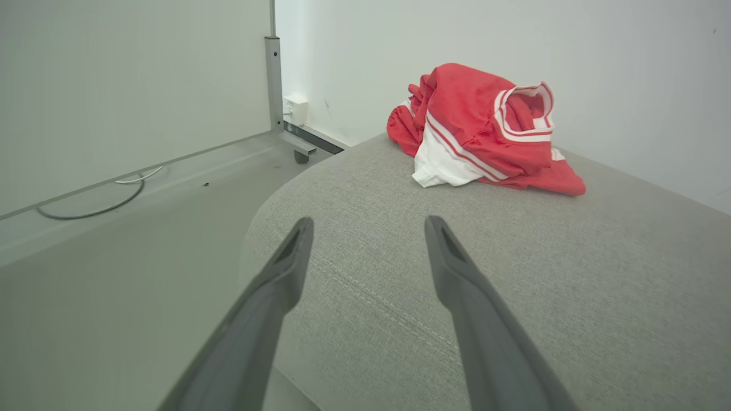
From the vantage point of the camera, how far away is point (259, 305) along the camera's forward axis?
0.232 feet

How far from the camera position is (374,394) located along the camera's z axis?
0.243 metres

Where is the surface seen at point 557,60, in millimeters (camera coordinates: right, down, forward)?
(412, -344, 581)

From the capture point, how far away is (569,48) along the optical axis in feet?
1.842

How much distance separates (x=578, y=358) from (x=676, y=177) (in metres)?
0.636

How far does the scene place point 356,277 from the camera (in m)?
0.247

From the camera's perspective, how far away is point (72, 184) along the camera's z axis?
0.617 m

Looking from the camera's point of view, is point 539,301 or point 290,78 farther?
point 290,78

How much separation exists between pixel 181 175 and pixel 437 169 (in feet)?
2.963

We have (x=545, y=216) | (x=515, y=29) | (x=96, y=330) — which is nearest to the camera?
(x=545, y=216)

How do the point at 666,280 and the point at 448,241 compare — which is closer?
the point at 448,241

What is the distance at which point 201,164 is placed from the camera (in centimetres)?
95.5

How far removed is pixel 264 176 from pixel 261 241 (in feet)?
2.302

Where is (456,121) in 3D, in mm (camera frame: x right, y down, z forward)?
(101, -110, 312)

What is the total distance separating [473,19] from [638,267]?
0.642 meters

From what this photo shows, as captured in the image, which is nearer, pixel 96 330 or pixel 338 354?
pixel 338 354

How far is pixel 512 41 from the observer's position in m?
0.611

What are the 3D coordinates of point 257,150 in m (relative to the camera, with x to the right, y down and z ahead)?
(-0.430, -0.262, 1.067)

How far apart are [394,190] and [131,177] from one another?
2.901 ft

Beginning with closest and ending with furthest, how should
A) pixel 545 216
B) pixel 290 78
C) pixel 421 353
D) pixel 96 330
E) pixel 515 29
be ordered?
pixel 421 353 → pixel 545 216 → pixel 96 330 → pixel 515 29 → pixel 290 78

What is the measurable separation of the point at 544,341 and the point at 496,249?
0.085m

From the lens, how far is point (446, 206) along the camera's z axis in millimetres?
301

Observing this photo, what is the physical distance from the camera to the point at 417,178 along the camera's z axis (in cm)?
31.9
